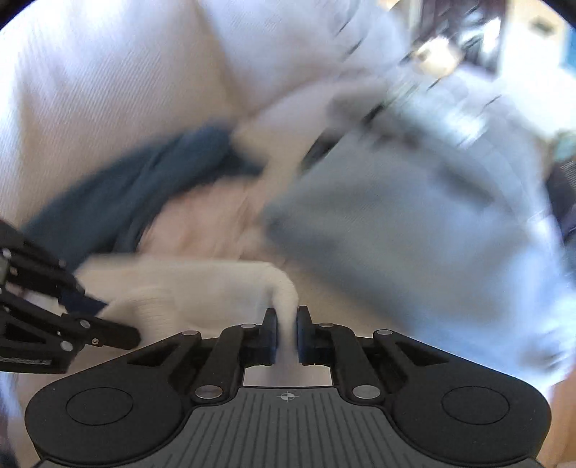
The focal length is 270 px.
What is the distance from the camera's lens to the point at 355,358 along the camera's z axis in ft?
0.237

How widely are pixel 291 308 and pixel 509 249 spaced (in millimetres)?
204

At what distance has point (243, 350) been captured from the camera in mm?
84

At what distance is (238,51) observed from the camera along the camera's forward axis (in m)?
0.407

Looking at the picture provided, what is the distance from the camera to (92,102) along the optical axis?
9.44 inches

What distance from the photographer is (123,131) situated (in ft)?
0.930

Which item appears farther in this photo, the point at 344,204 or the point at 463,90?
the point at 463,90

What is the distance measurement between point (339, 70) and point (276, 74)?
0.253 m

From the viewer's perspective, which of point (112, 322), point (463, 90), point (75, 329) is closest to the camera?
point (75, 329)

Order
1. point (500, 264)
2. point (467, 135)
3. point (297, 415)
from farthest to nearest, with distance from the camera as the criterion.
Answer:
1. point (467, 135)
2. point (500, 264)
3. point (297, 415)

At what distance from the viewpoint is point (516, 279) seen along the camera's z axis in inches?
6.46

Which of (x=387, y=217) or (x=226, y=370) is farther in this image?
(x=387, y=217)

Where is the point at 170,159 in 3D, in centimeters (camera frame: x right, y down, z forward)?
(-13.9, -10.5, 28.2)

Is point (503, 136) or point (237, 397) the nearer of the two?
point (237, 397)

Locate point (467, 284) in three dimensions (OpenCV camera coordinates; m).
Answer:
(0.138, 0.028, 0.175)

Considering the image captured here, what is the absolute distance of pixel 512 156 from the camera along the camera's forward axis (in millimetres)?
300

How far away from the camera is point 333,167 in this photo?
0.250m

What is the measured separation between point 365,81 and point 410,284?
2.264 ft

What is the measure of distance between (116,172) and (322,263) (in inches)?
10.05

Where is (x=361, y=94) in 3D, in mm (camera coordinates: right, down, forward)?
(131, -281, 419)

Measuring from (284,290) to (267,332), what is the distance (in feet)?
0.113

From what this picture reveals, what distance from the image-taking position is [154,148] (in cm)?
29.1

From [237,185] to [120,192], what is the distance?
0.454 feet
